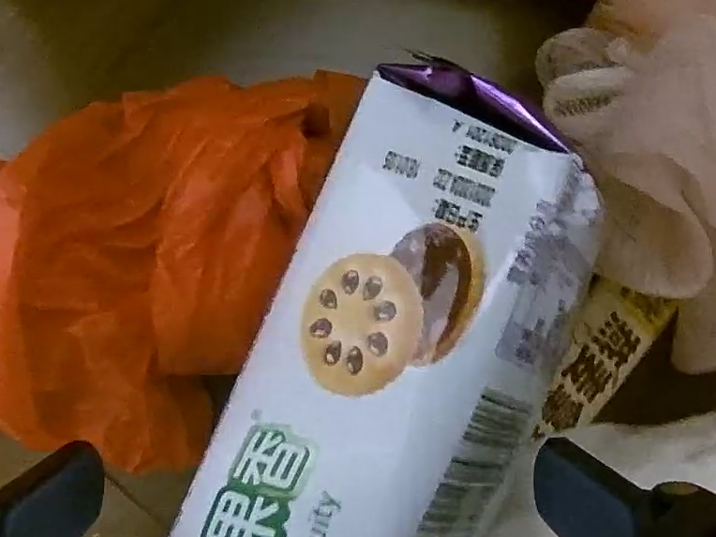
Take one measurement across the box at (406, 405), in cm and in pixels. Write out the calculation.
Physical size: about 5.3 cm
Opposite edges: (256, 339), (512, 452)
Apparent size = sqrt((512 - 256)^2 + (452 - 339)^2) = 280 px
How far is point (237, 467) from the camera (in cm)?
12.5
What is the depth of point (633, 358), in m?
0.20
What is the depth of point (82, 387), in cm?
14.0
